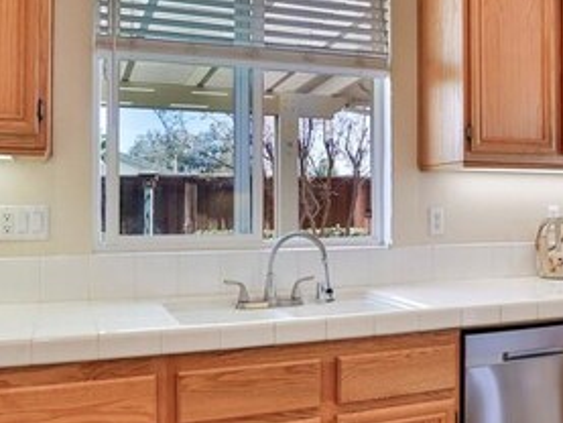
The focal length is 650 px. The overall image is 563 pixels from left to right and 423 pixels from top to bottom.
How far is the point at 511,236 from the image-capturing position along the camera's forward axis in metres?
2.76

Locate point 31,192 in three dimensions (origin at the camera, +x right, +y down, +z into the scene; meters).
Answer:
(-0.81, -0.06, 2.15)

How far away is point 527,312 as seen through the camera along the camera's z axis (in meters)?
2.02

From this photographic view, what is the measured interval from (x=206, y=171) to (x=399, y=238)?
81 cm

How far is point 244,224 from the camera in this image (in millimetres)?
2453

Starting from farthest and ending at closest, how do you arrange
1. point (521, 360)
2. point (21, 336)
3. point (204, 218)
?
point (204, 218) → point (521, 360) → point (21, 336)

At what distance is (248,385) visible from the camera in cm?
172

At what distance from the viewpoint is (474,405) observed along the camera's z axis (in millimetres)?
1958

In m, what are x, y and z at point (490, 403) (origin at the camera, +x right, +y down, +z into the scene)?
(0.65, 0.60, 1.98)

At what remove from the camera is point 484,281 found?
8.50 ft

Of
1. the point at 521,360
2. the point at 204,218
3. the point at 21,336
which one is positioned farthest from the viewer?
the point at 204,218

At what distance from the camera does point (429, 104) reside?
8.39 ft

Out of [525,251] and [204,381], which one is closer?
[204,381]

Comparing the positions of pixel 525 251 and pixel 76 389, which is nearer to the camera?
pixel 76 389

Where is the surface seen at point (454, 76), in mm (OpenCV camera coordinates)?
(647, -504, 2413)

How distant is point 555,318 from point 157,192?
143cm

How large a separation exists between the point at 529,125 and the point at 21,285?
1.90m

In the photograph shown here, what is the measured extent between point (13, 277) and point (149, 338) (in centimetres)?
72

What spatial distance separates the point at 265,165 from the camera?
2.50 m

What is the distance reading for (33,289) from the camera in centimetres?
212

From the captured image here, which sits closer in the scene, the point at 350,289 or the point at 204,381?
the point at 204,381

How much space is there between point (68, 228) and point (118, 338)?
0.71 meters

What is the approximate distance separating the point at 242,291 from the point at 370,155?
81 cm
